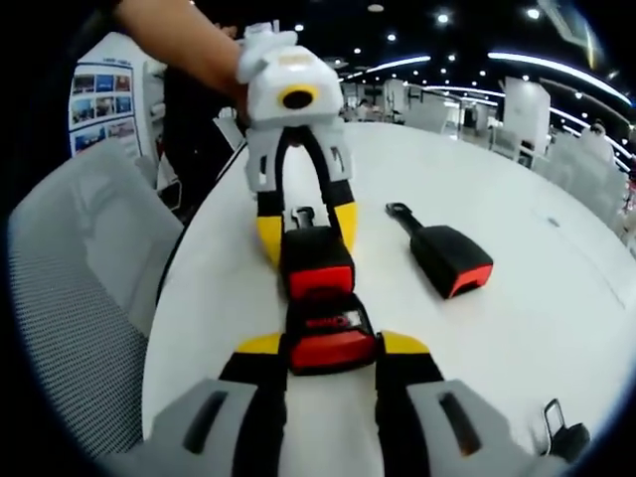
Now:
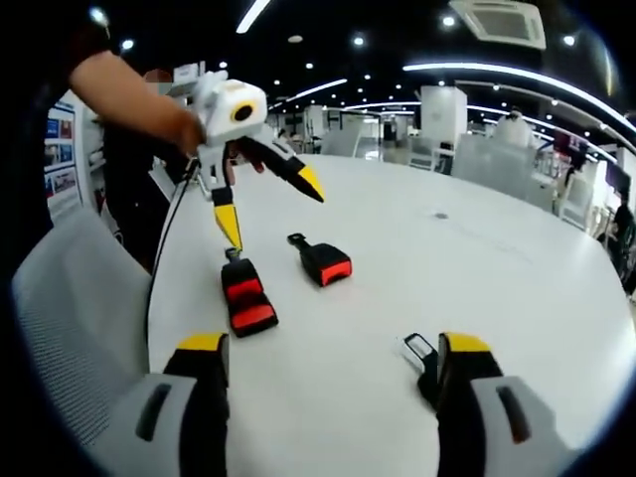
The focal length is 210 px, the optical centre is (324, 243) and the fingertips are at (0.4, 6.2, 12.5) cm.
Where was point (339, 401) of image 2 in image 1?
out of view
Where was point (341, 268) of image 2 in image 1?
[478, 275]
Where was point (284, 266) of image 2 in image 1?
[383, 249]
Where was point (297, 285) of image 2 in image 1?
[404, 284]
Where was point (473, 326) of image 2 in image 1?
out of view
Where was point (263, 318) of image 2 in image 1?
[345, 360]
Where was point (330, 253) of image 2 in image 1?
[464, 248]
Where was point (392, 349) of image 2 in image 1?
[526, 420]
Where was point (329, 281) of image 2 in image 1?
[459, 291]
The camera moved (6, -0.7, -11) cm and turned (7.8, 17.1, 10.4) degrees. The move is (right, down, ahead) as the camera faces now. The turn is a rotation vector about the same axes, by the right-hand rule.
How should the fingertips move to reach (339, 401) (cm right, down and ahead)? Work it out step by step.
Match in image 1: out of view, so can't triangulate
Depth by eye ≈ 14.0 cm
Right of the camera ≈ 1.2 cm
Down from the camera ≈ 13.3 cm
Offset = (right, down, depth) - fingertips = (1.2, 13.3, 14.0) - (0.4, 6.2, 12.5) = (0.8, 7.1, 1.5) cm
Would closing now pinch that exact spot? no
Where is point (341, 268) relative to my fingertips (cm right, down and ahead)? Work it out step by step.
Match in image 1: (478, 275)
Lens distortion: too large to triangulate
Depth by eye ≈ 27.1 cm
Right of the camera = (x - centre x) · depth / focal length = (341 - 324) · 27.1 / 210 = 2.2 cm
Down from the camera = (y - centre y) · depth / focal length = (268 - 243) · 27.1 / 210 = 3.2 cm
Offset = (right, down, depth) - fingertips = (2.2, 3.2, 27.1) - (0.4, 6.2, 12.5) = (1.8, -3.0, 14.6) cm
Would closing now pinch that exact spot? no
